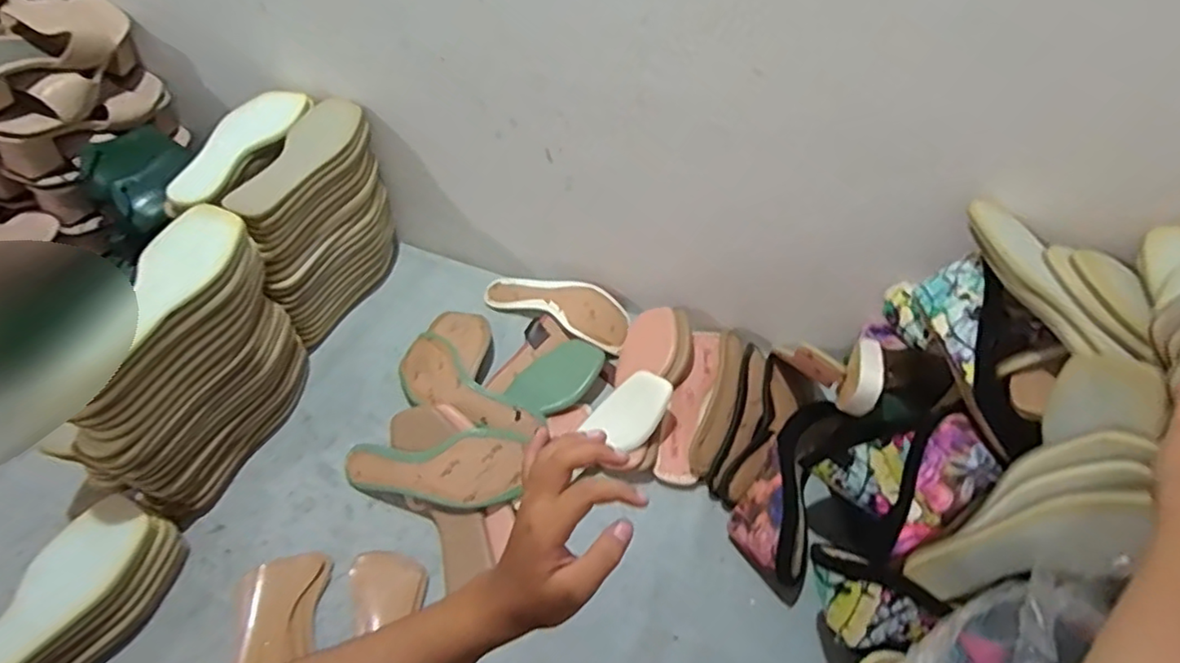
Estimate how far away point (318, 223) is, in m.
0.803
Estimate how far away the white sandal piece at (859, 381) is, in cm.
65.5
